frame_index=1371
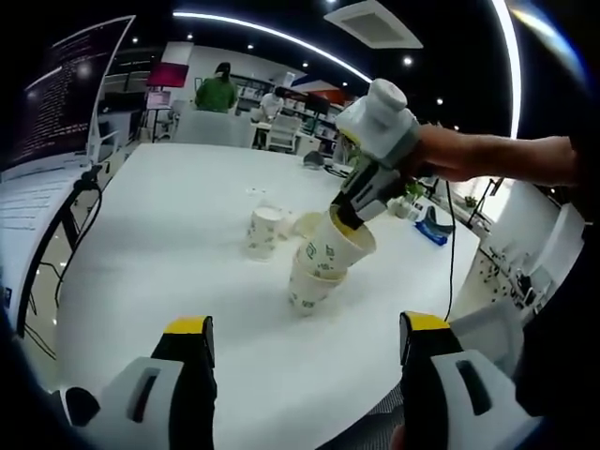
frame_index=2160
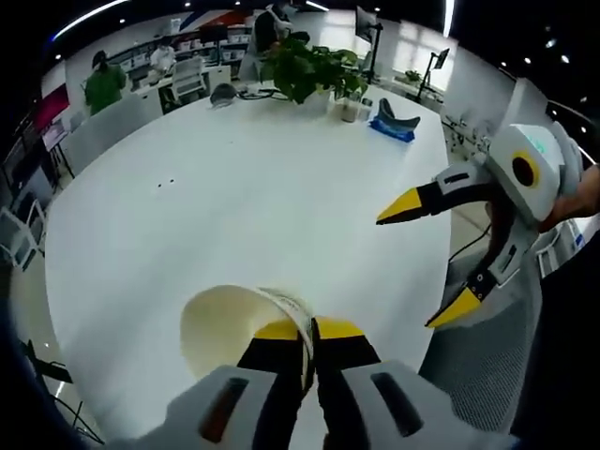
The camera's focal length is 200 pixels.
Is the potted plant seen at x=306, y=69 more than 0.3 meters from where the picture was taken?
yep

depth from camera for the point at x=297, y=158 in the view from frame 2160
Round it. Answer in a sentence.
The depth of the point at x=297, y=158 in the view from frame 2160 is 0.46 meters.

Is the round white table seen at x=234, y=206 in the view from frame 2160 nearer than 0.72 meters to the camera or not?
yep

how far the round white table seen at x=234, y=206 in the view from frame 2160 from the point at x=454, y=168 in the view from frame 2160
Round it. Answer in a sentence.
The Euclidean distance from the round white table seen at x=234, y=206 in the view from frame 2160 to the point at x=454, y=168 in the view from frame 2160 measures 0.34 meters.

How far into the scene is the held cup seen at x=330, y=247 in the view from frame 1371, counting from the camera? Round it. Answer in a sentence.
Looking through the camera, the held cup seen at x=330, y=247 in the view from frame 1371 is about 0.22 meters away.

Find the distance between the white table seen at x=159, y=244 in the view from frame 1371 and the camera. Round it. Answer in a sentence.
The white table seen at x=159, y=244 in the view from frame 1371 lies at roughly 0.30 meters from the camera.

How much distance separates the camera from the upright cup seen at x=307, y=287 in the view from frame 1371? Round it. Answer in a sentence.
In camera coordinates, the upright cup seen at x=307, y=287 in the view from frame 1371 has a depth of 0.25 meters.

